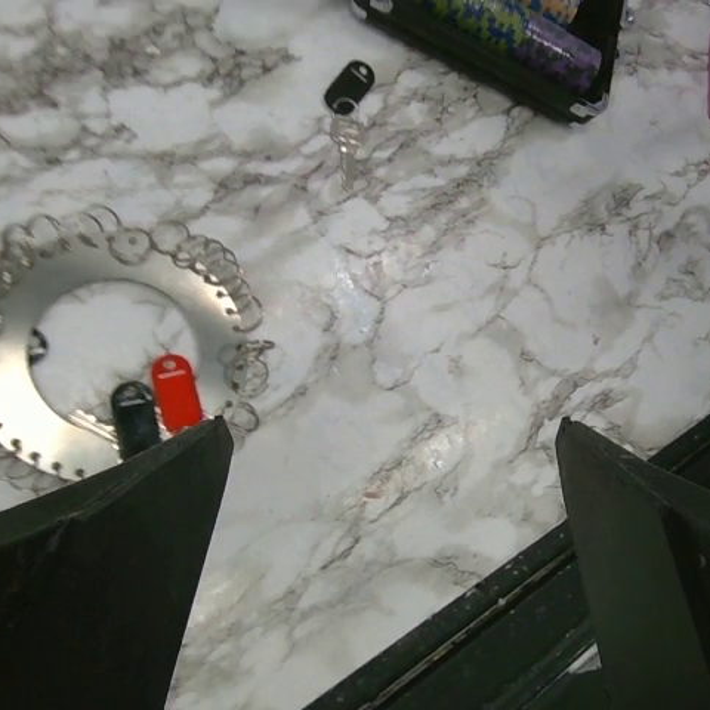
**Suppose the picture is spun 180°: on which side of the red key near column 173, row 380 does the plain silver key near column 345, row 129 land, left or right?**
left

**If the camera panned left, would the red key near column 173, row 380's distance from the centre of the view grow?**
no

**Reading the image line by line, starting at the top like a page of text, which of the plain silver key near column 345, row 129 or the red key near column 173, row 380 comes earlier?**
the plain silver key

**Discarding the one that sits higher in the picture, which of the red key near column 173, row 380 or the plain silver key near column 345, row 129 is kept?**
the red key

